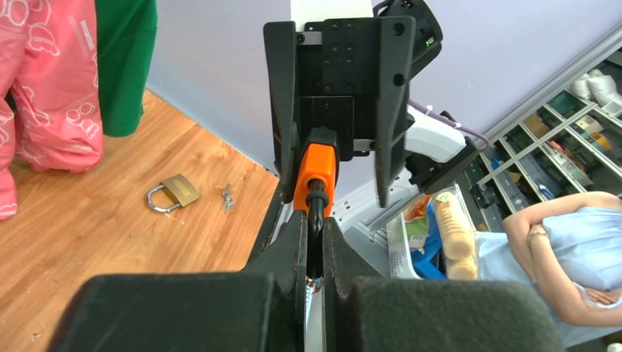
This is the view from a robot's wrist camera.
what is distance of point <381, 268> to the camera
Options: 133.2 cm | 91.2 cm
91.2 cm
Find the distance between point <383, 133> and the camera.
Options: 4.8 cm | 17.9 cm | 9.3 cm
17.9 cm
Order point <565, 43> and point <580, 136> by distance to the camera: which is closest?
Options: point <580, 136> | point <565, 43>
point <565, 43>
